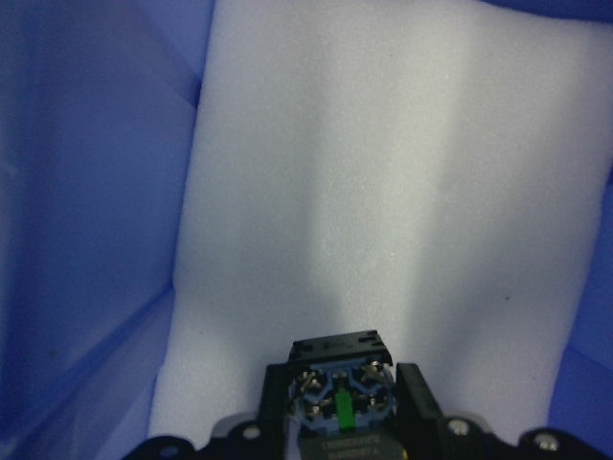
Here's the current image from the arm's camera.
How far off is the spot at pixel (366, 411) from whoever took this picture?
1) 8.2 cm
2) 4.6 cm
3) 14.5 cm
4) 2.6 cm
3)
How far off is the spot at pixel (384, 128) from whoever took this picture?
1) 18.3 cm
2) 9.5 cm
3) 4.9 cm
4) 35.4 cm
1)
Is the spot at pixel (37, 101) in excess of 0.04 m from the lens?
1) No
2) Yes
2)
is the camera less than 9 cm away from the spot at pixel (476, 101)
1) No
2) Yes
1)
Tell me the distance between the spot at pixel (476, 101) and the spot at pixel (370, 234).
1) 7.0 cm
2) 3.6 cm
1)
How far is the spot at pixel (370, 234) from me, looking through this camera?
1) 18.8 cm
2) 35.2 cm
1)
